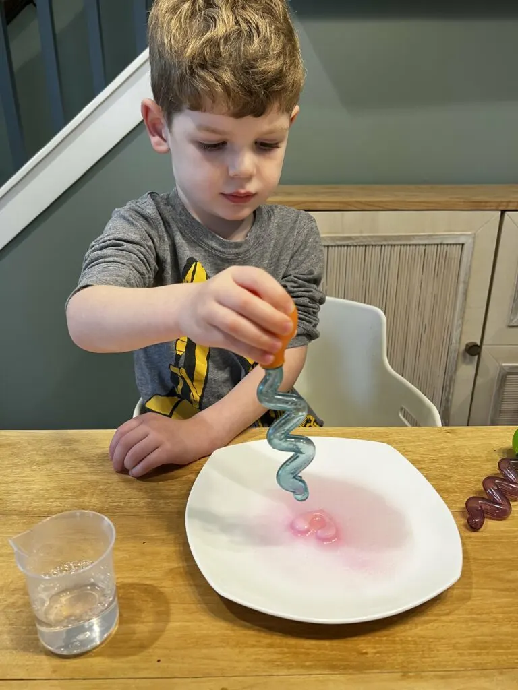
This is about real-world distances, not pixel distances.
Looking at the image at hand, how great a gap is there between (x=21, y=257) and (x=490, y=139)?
58.9 inches

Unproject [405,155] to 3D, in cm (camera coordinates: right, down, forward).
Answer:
(45, -58, 175)

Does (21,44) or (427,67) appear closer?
(427,67)

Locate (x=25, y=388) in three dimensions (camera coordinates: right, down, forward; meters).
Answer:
(-0.80, 0.15, 1.98)

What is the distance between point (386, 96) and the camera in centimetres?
169

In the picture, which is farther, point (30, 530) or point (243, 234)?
point (243, 234)

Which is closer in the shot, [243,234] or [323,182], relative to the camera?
[243,234]

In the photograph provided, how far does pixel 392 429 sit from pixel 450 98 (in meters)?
1.27

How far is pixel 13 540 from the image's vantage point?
20.4 inches

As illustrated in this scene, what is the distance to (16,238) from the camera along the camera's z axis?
180cm

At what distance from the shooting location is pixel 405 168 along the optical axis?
1.77 m

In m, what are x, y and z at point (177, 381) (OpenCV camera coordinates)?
(-0.15, 0.07, 1.03)

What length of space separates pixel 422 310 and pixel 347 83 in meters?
0.70

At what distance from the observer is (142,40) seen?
1649 millimetres

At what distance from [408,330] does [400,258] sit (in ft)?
0.74

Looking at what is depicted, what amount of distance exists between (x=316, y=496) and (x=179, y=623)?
0.22m

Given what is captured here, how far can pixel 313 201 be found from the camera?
1.49 meters

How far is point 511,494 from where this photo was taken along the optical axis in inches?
26.7

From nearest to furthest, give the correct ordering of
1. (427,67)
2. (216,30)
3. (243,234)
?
1. (216,30)
2. (243,234)
3. (427,67)

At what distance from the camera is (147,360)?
1076 mm

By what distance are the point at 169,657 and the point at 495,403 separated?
5.00 ft

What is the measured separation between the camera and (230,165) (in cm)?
77

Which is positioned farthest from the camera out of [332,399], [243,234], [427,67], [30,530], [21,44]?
[21,44]
